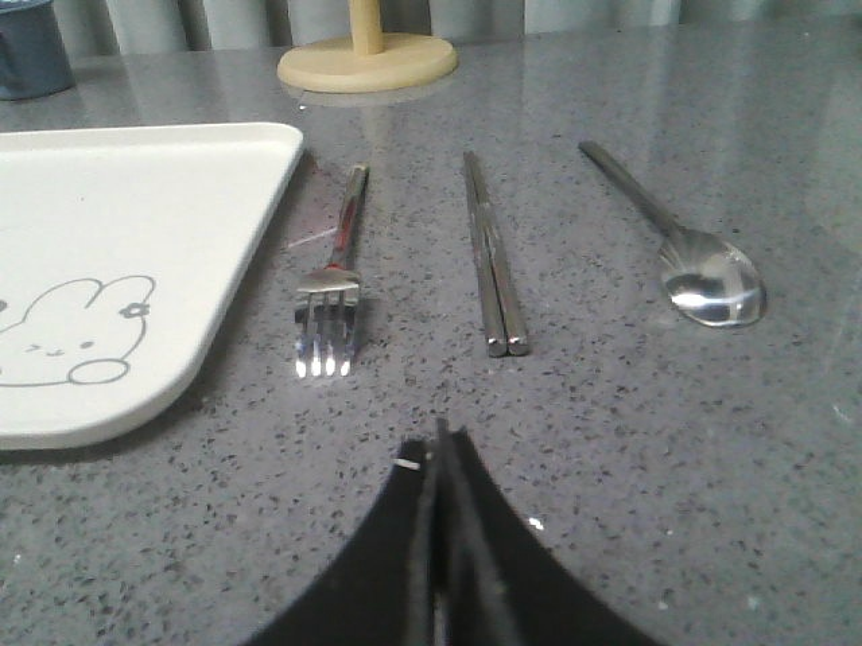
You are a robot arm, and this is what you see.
Operator: Give the straight-line distance between the plate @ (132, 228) and the tool tip.
Robot: About 0.262 metres.
Operator: Give the straight-line distance between the fork @ (325, 312) and the tool tip.
Robot: About 0.132 metres.
